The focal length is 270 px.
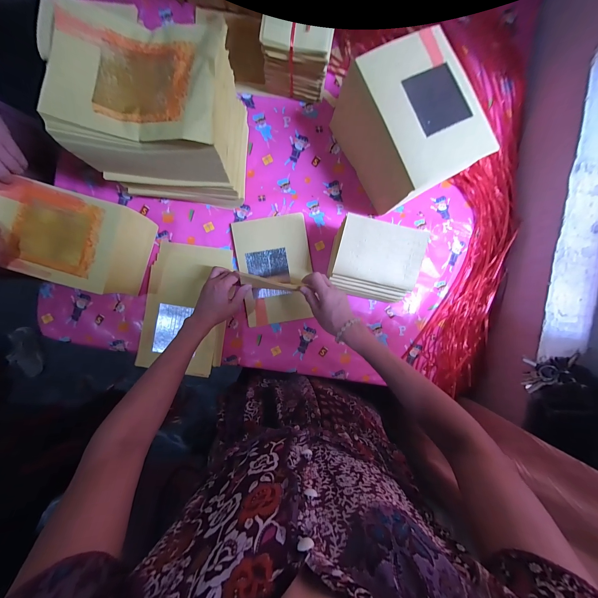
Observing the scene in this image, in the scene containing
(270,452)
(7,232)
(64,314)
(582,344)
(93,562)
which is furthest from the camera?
(64,314)

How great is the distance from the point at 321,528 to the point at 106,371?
74.83 inches

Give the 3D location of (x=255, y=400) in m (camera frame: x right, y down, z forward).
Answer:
(-0.086, 0.203, 0.529)

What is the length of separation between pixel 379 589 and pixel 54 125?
0.605m

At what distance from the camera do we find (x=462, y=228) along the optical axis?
619mm

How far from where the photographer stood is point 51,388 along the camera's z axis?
1492 millimetres

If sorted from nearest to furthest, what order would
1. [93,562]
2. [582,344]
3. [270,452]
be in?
[93,562] < [270,452] < [582,344]

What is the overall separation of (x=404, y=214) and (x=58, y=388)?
199.1 cm

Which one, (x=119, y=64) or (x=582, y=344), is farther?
(x=582, y=344)

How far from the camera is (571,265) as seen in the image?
0.493m

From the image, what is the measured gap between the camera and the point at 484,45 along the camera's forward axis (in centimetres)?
60.0

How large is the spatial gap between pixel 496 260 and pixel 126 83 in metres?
0.744

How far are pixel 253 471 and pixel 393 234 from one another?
43.5 centimetres

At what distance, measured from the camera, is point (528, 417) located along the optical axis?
49.2cm

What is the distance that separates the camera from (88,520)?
0.228 metres

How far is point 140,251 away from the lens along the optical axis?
54.6cm

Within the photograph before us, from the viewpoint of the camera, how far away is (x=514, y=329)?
557 mm

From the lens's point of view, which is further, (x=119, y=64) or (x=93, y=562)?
(x=119, y=64)

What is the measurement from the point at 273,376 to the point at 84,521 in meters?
0.442

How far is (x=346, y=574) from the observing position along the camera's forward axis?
19.0 centimetres

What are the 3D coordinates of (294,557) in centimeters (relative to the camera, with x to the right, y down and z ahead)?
(-0.4, 19.4, 20.0)

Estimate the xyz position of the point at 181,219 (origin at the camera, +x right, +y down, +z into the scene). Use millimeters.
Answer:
(-258, -174, 583)
